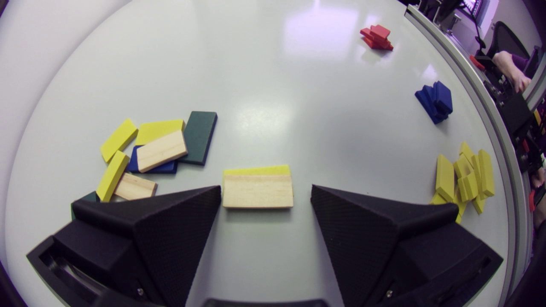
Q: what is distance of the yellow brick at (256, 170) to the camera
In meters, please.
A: Around 0.123 m
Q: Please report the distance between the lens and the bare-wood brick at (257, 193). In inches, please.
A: Around 4.5 in
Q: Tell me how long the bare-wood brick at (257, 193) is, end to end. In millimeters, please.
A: Around 41 mm
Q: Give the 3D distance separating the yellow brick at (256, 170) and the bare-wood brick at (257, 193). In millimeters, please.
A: Around 16 mm
